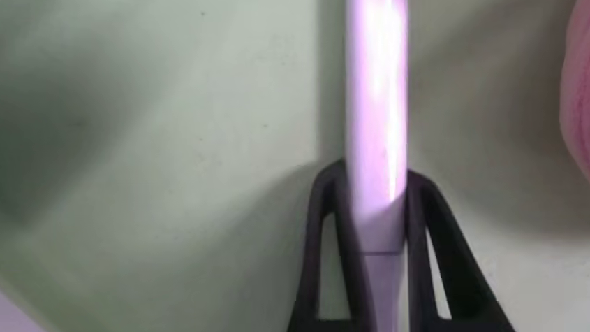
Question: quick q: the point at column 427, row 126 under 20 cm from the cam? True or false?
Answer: true

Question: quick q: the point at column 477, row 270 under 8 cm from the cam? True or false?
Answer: false

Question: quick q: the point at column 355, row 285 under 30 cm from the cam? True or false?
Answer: true

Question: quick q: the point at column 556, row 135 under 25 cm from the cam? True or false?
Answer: true

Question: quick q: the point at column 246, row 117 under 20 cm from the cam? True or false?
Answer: true

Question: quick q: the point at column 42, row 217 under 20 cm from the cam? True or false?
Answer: true

